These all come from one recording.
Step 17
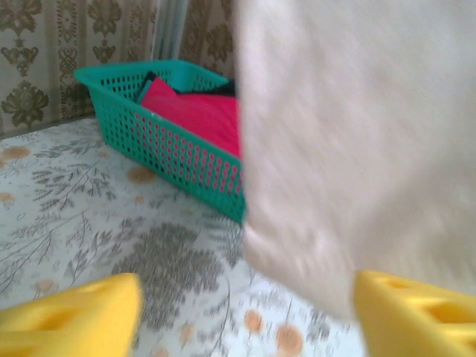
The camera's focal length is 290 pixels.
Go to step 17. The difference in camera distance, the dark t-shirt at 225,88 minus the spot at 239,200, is 16.2 cm.
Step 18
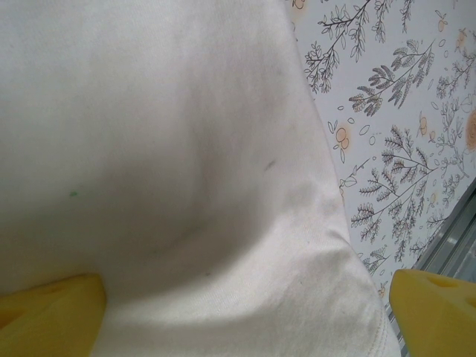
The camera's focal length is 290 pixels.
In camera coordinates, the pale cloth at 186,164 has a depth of 11.0 cm.
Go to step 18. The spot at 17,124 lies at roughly 8.0 cm from the camera.
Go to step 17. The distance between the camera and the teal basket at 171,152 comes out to 37.9 cm.
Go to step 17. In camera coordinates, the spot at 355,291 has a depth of 8.1 cm.
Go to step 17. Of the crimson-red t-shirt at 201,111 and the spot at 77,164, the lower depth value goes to the spot at 77,164.
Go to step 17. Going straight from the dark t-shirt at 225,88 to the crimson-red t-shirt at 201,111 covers 8.5 cm.
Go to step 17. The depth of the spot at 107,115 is 40.4 cm.
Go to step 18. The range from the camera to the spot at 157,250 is 10.8 cm.
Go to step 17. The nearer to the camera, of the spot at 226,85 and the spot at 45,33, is the spot at 45,33.
